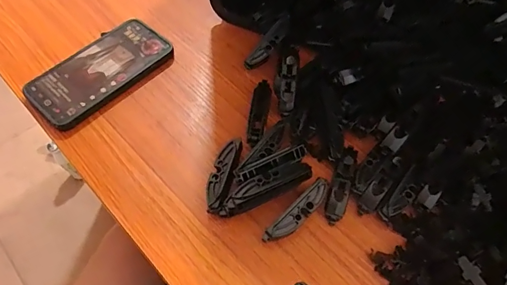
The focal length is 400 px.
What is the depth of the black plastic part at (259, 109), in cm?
41.7
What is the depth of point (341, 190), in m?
0.37
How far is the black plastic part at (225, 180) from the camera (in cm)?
38.2
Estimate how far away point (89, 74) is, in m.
0.45
